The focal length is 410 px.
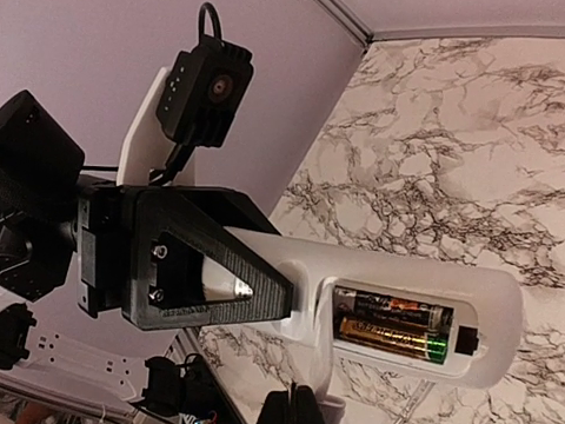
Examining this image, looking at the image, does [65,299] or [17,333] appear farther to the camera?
[65,299]

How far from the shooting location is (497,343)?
11.8cm

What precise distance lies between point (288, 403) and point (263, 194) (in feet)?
2.463

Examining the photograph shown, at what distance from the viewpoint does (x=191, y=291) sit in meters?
0.187

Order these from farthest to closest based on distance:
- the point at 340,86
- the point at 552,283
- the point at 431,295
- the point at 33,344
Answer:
the point at 340,86
the point at 33,344
the point at 552,283
the point at 431,295

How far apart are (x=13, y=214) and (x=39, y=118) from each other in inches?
3.24

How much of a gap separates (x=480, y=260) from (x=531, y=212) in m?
0.079

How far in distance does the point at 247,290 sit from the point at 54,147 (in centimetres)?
14.6

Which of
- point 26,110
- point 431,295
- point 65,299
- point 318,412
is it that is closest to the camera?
point 318,412

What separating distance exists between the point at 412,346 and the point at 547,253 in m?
0.322

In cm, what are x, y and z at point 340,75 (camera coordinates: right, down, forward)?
(12.7, -29.4, 84.2)

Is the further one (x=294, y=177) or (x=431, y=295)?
(x=294, y=177)

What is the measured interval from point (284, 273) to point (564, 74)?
1.583 ft

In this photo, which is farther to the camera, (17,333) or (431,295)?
(17,333)

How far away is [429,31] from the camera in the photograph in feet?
2.146

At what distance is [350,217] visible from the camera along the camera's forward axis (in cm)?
61.1

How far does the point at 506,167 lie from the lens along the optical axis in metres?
0.438

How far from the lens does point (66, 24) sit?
56.9 centimetres

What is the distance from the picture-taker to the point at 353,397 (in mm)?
459

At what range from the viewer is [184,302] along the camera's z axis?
0.601 ft

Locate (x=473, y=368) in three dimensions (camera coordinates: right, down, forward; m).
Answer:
(0.065, 0.053, 0.121)

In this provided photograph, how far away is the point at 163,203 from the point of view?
17.3 centimetres

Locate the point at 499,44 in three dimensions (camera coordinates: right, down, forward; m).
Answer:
(0.329, -0.251, 0.517)
